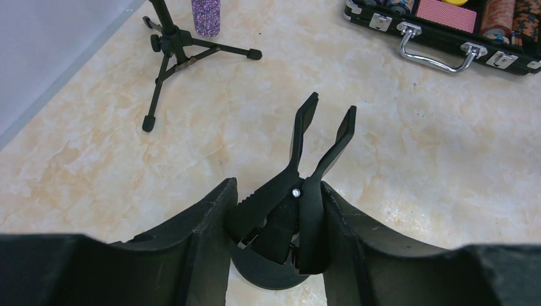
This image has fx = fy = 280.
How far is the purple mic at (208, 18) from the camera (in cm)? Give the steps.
Actual size ~ 3.5 cm
Endpoints: (193, 18), (219, 18)
Size in the image = 219 - 193 = 26 px
Depth = focal length * actual size / size in the image = 280 * 3.5 / 26 = 37.7 cm
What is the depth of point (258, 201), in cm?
11.6
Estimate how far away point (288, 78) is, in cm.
40.7
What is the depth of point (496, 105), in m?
0.40
